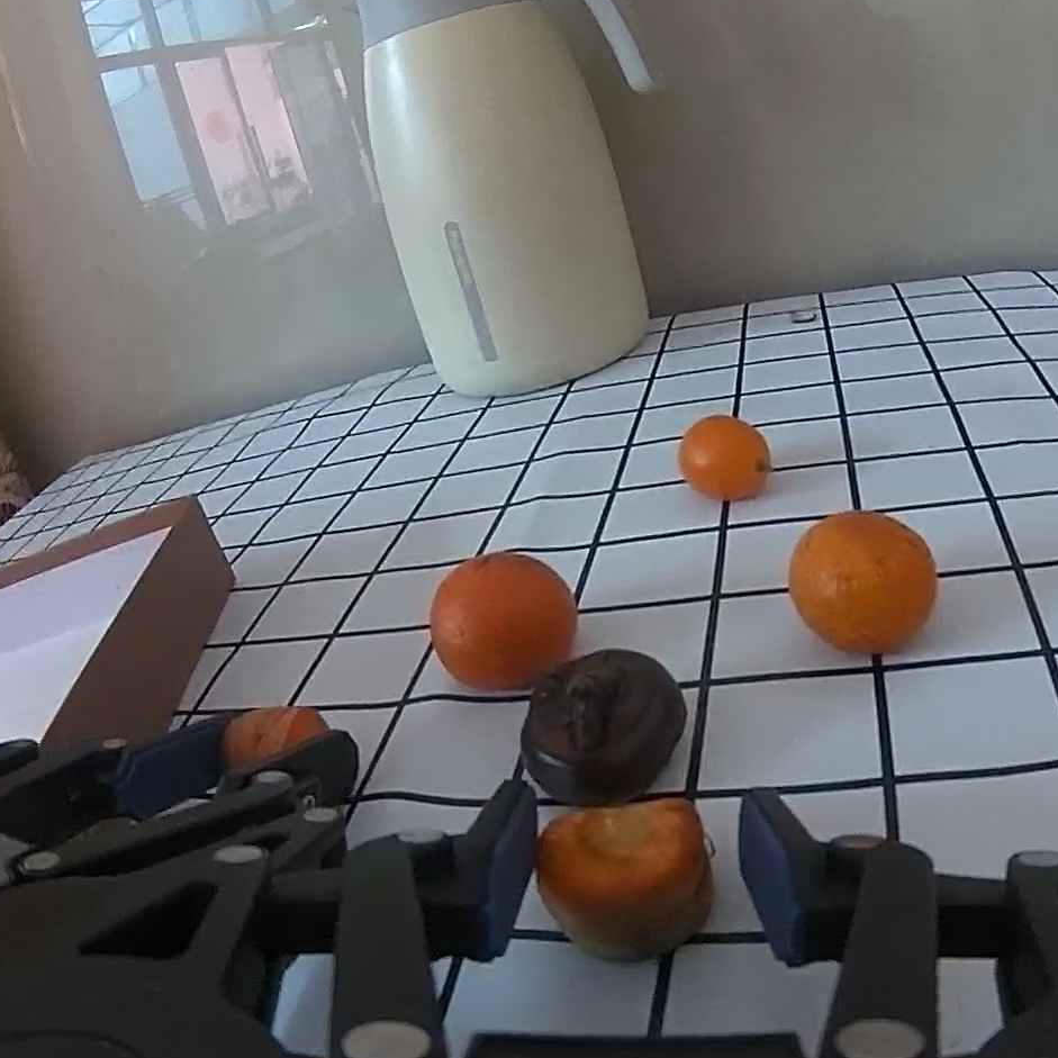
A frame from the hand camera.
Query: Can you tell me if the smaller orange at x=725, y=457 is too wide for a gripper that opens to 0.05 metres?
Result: no
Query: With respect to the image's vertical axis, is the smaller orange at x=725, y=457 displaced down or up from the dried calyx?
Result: up
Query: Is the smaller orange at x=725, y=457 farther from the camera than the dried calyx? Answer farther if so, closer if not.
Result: farther
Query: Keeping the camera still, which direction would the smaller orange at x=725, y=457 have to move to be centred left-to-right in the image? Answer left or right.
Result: left
